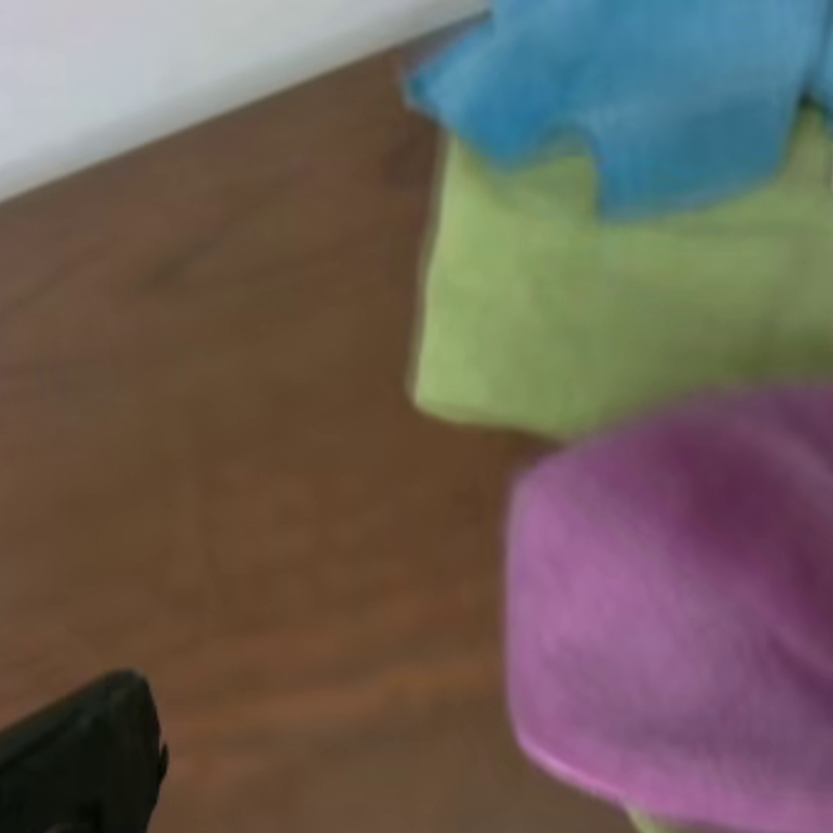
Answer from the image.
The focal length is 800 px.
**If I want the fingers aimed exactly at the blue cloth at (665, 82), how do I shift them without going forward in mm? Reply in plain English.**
The in-plane displacement between the gripper axis and the blue cloth at (665, 82) amounts to 52 mm to the right and 69 mm up.

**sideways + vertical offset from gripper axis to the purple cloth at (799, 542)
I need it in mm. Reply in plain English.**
In gripper coordinates, pointing the fingers straight at the purple cloth at (799, 542) calls for a shift of 82 mm to the right and 59 mm down.

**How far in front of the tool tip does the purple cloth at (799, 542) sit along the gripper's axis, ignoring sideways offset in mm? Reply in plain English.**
The approach depth from the fingertips to the purple cloth at (799, 542) is about 137 mm.

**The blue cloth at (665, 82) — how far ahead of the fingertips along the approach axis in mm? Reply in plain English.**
The axial distance from the jaws to the blue cloth at (665, 82) is 276 mm.

